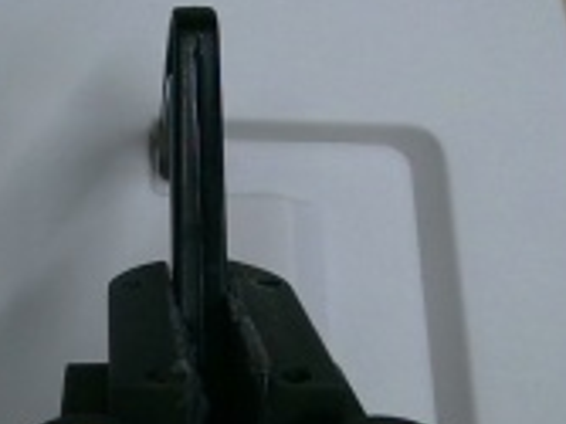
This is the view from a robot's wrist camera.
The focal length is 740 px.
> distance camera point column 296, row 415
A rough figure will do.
74mm
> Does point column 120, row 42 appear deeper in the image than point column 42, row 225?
yes
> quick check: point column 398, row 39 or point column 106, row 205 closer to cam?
point column 106, row 205
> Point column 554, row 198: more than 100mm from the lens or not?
yes
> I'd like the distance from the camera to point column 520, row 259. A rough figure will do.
148mm
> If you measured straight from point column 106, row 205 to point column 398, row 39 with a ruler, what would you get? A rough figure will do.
72mm
